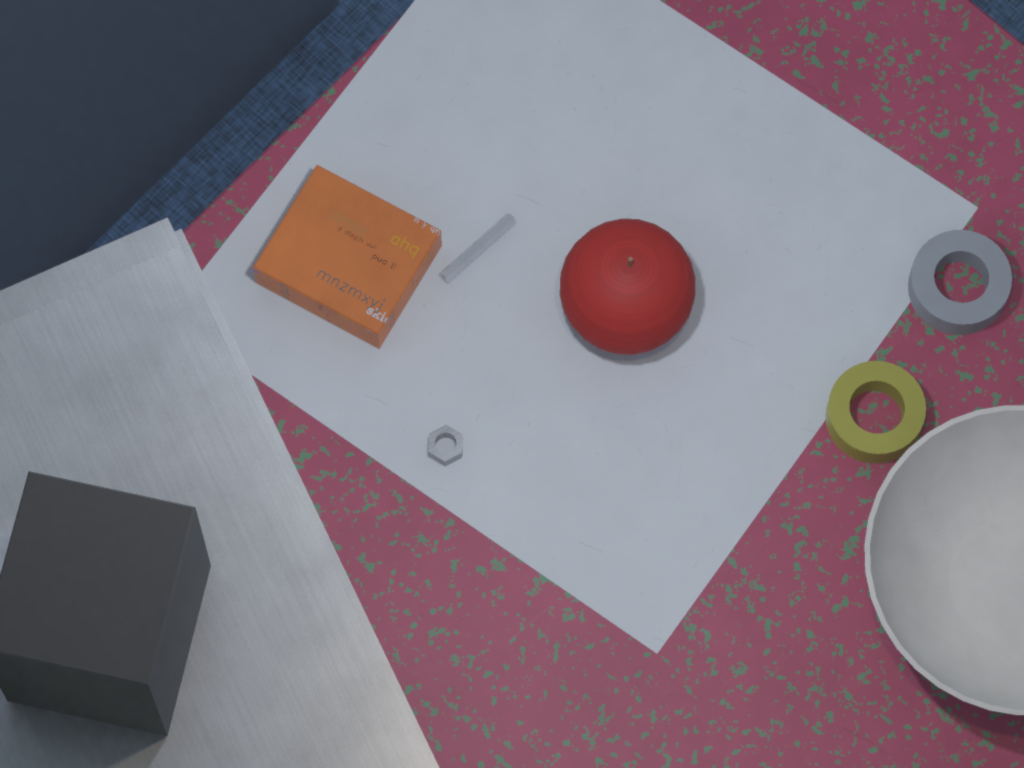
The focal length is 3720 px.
the box located at (100, 602) distance from viewpoint:
5.0 ft
more distant: the point at (839, 718) or the point at (352, 734):
the point at (839, 718)
the nut located at (449, 434) distance from lens:
7.0 ft
the point at (240, 321) camera distance:
7.1 ft
depth of the point at (608, 297):
6.9 ft
camera range to the point at (720, 265):
7.1 ft
